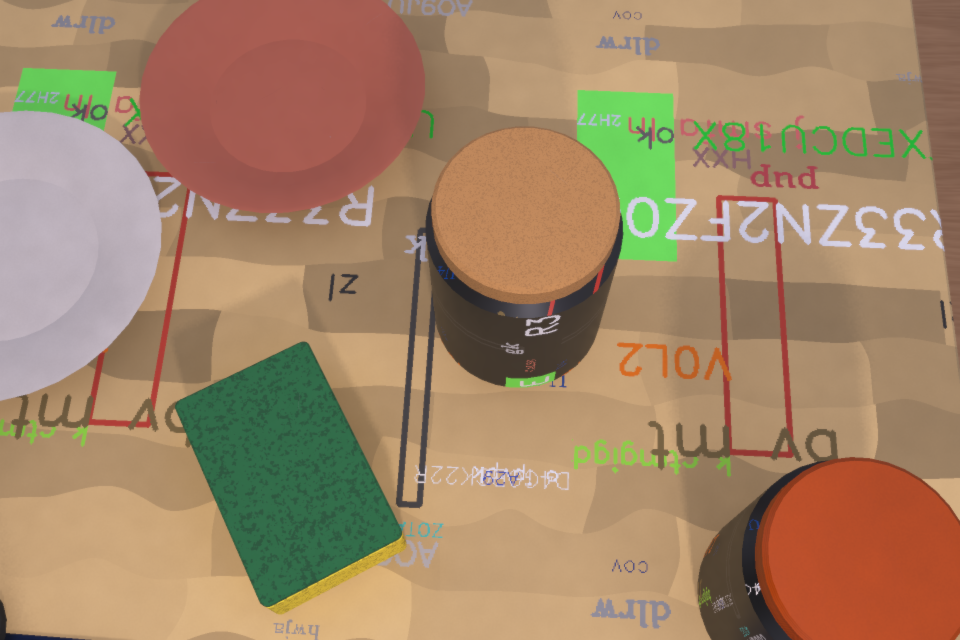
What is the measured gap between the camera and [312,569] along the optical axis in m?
0.47

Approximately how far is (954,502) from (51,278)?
48.9cm

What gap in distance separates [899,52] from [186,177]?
0.43m

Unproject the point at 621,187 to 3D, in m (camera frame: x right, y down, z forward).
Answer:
(0.081, -0.075, 0.590)

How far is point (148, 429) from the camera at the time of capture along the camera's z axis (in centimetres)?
53.8

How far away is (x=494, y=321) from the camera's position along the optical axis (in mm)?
459

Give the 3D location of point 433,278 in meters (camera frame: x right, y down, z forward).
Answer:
(-0.022, -0.019, 0.481)

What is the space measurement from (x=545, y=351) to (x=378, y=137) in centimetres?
17.7

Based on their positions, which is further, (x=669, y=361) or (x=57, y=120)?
(x=57, y=120)

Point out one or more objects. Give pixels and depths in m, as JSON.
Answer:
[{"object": "plate", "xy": [281, 99], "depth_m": 0.608}, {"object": "jar", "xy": [522, 254], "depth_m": 0.439}]

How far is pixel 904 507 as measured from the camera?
40.3 cm

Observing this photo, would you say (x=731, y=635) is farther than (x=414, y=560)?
No

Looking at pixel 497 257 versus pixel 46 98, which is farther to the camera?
pixel 46 98

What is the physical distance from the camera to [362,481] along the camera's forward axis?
0.49 metres

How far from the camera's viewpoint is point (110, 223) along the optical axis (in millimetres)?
574

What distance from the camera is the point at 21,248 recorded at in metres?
0.57

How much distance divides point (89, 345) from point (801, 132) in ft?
1.36

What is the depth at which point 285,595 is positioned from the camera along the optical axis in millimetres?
470
